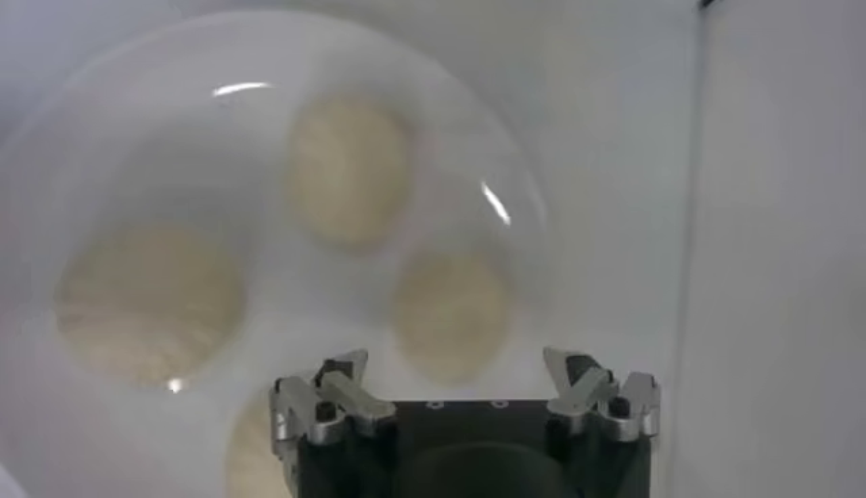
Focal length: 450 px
### is the baozi over 5.8 centimetres wide
Yes or no?
Yes

### Okay, the plate versus the baozi: which one's closer to the camera?
The plate

### For the log: distance between the plate seen at (203, 137) and the baozi seen at (451, 314)? Answer in cm. Roughly is fine. Say it as you would aloud.
Eighteen centimetres

